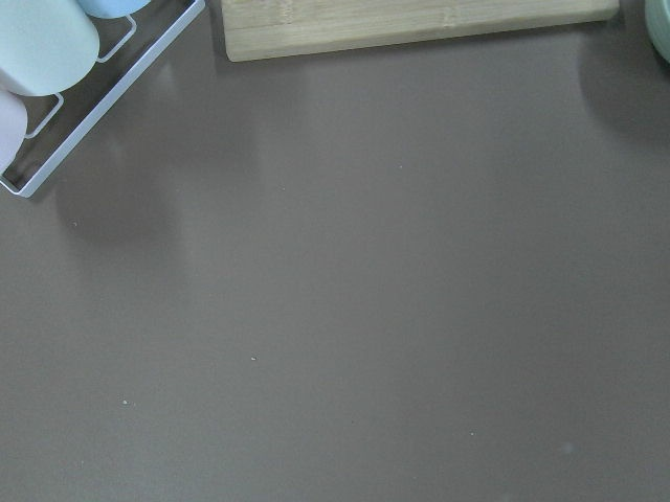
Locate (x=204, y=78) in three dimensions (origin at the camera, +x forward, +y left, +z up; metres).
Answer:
(0.411, 0.110, 0.148)

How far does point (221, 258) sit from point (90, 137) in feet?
0.49

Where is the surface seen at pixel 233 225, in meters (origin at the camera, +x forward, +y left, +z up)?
(0.404, 0.084, 0.024)

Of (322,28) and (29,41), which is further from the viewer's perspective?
(322,28)

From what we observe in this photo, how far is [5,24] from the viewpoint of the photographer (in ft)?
0.90

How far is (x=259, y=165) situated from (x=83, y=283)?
0.571ft

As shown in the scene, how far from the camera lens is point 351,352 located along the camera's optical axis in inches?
15.67

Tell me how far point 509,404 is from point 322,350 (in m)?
0.16

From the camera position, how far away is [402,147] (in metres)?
0.41

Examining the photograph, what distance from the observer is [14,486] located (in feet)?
1.28

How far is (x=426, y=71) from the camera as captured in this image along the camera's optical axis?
41.2cm

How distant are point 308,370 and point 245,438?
0.243ft

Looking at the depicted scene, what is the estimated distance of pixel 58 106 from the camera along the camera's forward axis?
1.318 ft

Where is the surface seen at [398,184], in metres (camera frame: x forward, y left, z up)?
(0.406, -0.052, 0.058)

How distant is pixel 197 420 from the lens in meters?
0.39

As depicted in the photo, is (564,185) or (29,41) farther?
(564,185)

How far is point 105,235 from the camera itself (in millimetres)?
402

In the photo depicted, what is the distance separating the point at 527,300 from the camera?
15.81 inches

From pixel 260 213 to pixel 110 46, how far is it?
0.19 meters

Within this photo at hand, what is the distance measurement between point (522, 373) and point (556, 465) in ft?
0.26
